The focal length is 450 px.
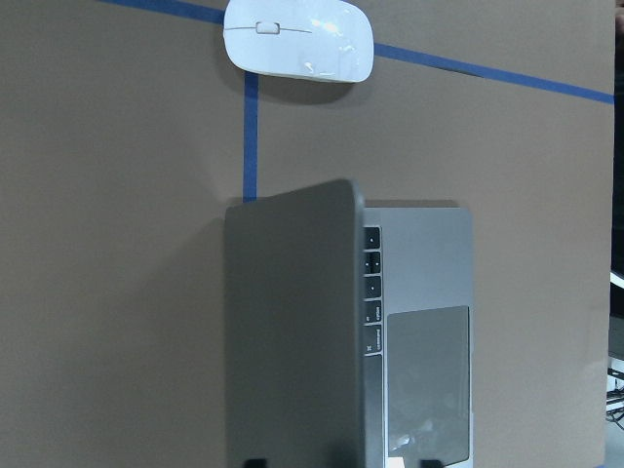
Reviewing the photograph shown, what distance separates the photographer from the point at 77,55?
271mm

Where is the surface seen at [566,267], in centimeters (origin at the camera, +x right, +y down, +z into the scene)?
(25.4, 3.2, 45.1)

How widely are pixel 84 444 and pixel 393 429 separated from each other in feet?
0.726

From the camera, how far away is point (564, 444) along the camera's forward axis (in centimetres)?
45.3

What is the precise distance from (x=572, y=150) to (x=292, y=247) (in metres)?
0.372

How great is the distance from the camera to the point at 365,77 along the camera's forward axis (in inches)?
13.18

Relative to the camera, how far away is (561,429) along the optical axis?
45.2 cm

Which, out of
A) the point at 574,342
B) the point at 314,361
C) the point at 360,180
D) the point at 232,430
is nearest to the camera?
the point at 314,361

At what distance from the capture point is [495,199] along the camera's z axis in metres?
0.410

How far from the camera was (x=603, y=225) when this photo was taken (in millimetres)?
472

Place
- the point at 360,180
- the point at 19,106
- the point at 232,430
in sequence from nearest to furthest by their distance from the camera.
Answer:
the point at 19,106, the point at 232,430, the point at 360,180

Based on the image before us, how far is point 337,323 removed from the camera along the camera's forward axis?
17.4 centimetres

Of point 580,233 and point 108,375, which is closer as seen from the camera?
point 108,375

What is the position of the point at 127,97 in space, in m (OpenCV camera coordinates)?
(-0.115, -0.087, 0.282)

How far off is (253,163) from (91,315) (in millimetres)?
143

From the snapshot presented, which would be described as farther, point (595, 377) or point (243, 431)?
point (595, 377)

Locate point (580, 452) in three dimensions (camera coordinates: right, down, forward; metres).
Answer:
(0.278, 0.224, 0.465)

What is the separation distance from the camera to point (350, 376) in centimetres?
16.6

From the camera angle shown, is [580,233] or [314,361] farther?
[580,233]

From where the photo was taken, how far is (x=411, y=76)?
370 mm

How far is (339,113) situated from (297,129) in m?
0.037

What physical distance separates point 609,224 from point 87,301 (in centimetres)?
49.7

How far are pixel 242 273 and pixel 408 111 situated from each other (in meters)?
0.196
